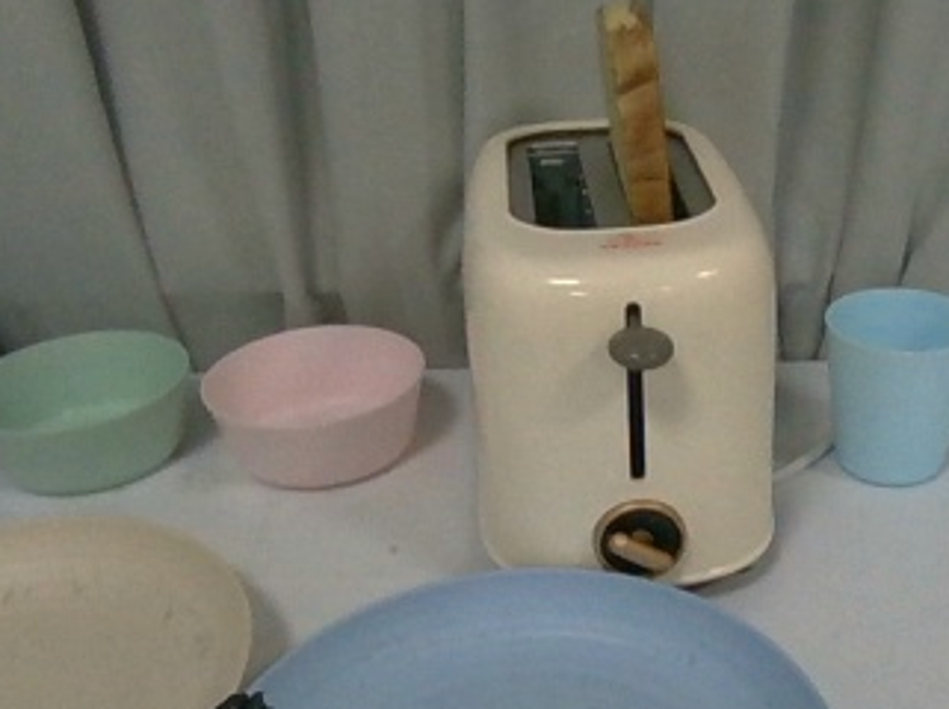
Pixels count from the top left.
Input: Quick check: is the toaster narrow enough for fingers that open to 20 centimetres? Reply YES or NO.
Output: YES
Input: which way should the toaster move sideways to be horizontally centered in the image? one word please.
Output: left
